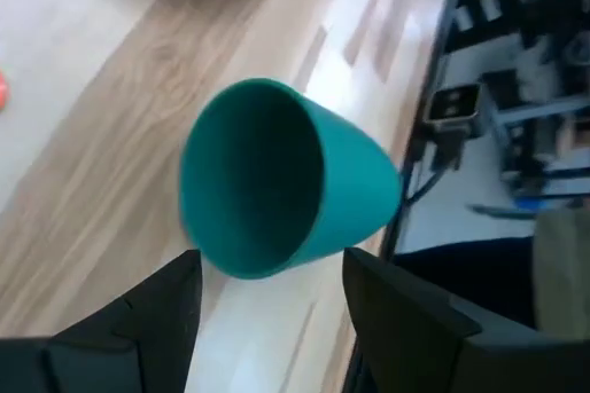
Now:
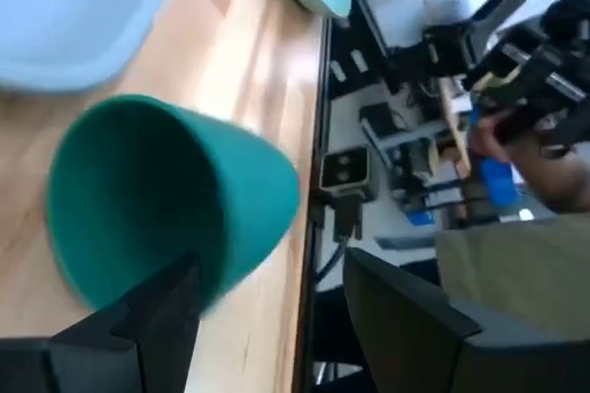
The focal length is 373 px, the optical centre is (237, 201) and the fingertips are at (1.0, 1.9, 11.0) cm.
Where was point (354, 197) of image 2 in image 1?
[458, 133]
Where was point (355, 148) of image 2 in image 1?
[467, 85]
